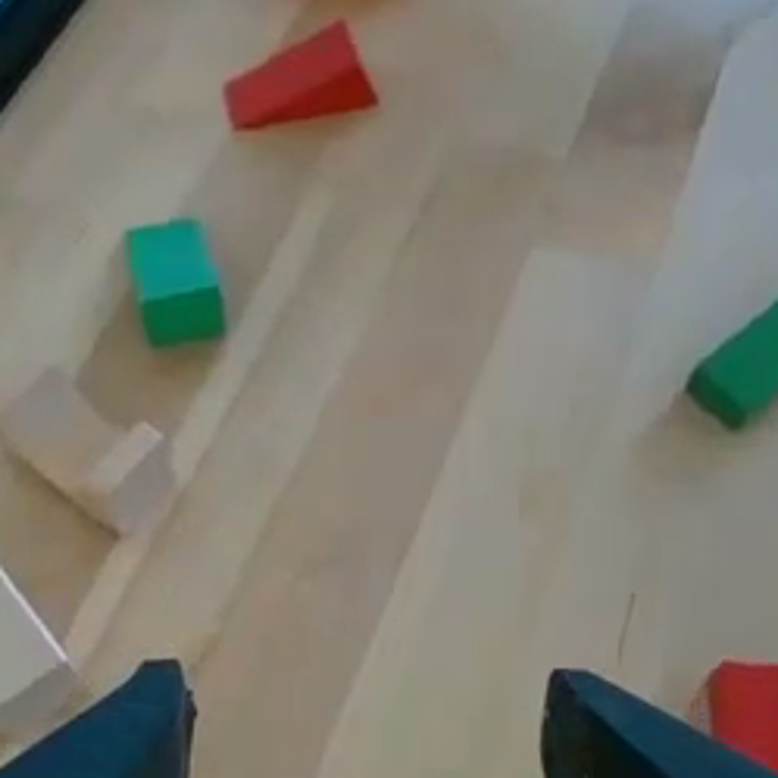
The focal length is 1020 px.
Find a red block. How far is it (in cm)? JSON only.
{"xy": [314, 82], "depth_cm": 43.6}
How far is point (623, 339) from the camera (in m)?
0.381
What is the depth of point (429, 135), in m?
0.436
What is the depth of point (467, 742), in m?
0.314
